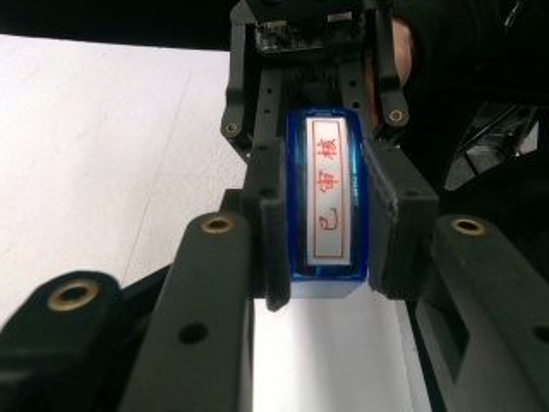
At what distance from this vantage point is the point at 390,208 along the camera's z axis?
0.281 feet

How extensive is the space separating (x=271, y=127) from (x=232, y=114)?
2.3cm

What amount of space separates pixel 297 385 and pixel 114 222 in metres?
0.19

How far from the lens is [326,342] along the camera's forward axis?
0.788ft

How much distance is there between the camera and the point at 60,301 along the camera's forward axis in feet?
0.21

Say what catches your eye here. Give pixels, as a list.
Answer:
- stamp [328, 198]

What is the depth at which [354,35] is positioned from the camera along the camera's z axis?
0.17 metres

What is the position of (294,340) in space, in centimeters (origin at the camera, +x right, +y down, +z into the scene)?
(1.3, 8.7, 24.0)

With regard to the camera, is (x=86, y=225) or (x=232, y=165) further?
(x=232, y=165)

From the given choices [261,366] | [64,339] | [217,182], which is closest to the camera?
[64,339]

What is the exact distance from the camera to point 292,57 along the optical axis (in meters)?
0.18

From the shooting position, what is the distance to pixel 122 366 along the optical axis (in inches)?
2.56

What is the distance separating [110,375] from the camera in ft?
0.20

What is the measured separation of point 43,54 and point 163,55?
14.1 cm

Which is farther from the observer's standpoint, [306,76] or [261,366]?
[261,366]

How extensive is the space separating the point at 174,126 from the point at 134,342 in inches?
13.62

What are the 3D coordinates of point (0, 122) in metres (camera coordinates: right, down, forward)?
(-0.265, -0.081, 0.376)

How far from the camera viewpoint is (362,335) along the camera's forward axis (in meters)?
0.24
